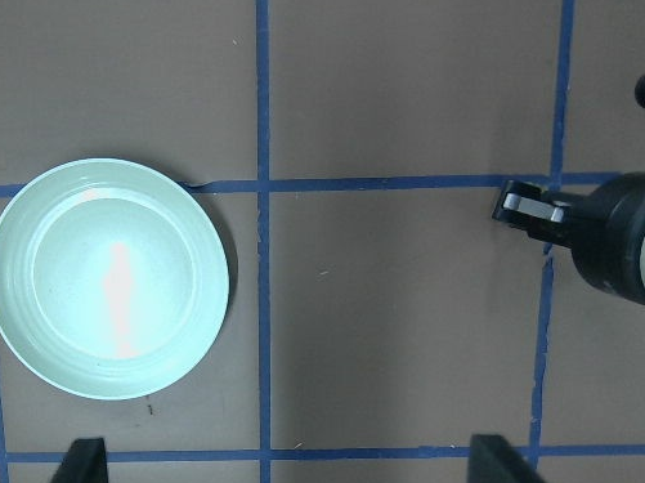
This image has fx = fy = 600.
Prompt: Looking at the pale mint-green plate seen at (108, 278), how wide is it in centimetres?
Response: 19.8

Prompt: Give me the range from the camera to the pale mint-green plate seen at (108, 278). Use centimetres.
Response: 50.5

